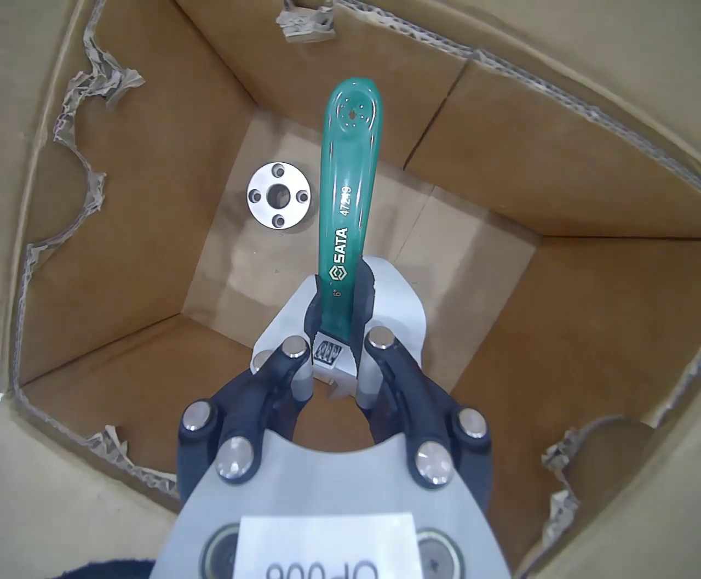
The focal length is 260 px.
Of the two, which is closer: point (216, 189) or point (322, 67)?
point (322, 67)

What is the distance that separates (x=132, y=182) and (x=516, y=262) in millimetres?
308

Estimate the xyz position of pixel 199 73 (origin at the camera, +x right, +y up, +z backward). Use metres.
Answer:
(-0.093, 0.131, -0.162)

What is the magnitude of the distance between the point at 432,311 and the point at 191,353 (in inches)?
9.09

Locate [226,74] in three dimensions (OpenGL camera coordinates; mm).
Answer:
(-85, 147, -183)

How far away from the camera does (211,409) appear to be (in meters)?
0.07

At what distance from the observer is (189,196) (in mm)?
215

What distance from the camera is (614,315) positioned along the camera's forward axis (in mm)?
145

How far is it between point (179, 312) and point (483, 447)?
0.30m

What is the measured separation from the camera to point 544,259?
0.731 ft

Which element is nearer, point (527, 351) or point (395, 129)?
point (395, 129)

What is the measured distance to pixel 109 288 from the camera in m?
0.18

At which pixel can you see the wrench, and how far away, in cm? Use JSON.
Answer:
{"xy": [347, 219], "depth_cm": 11.4}

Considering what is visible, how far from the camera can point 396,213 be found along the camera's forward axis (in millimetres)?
243

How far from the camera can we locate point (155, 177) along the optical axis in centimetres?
17.5

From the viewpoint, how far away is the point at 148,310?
9.07 inches

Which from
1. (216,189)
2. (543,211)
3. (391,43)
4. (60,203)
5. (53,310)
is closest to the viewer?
(391,43)

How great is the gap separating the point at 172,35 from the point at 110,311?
18.8 centimetres
